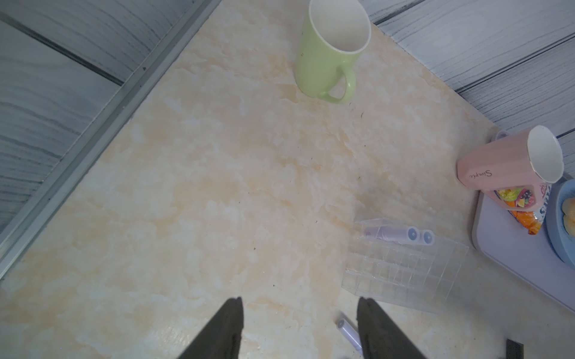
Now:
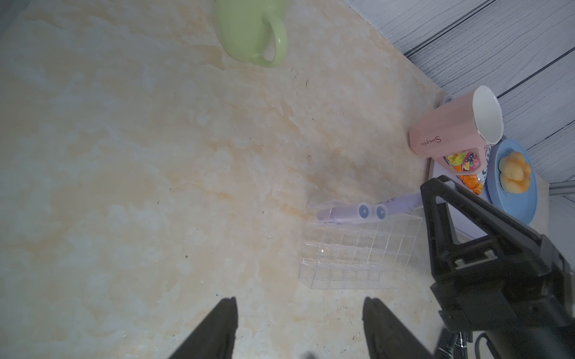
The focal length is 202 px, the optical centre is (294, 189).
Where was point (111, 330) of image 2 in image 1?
[197, 296]
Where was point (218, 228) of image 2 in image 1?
[280, 229]
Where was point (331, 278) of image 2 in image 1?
[372, 292]
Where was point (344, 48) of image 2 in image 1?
[397, 85]
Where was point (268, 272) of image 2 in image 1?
[316, 275]
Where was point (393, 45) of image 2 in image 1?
[445, 83]
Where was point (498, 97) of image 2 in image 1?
[558, 137]
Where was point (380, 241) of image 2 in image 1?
[422, 265]
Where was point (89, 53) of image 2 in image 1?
[208, 90]
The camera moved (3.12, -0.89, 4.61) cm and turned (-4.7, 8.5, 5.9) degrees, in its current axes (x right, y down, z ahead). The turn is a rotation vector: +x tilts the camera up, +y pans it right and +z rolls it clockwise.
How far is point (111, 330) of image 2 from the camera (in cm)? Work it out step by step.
Match in image 1: (197, 296)
Lens distortion: small, but non-square pixels can throw off triangulation
Estimated depth ≈ 18.7 cm
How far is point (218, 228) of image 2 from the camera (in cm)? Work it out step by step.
Match in image 1: (280, 229)
Lens distortion: small
With the camera's turn undone = (280, 229) rotated by (4.7, -8.5, -5.9) degrees = (253, 215)
Parallax in x = 253 - 218 = 35 px
Pixels from centre = 253 - 294 = -41 px
Depth = (focal length * move right - pixels from centre * move ahead) / parallax = (202 * 3.12 - (-41) * 4.61) / 35 = (630.24 - (-189.01)) / 35 = 819.25 / 35 = 23.4 cm
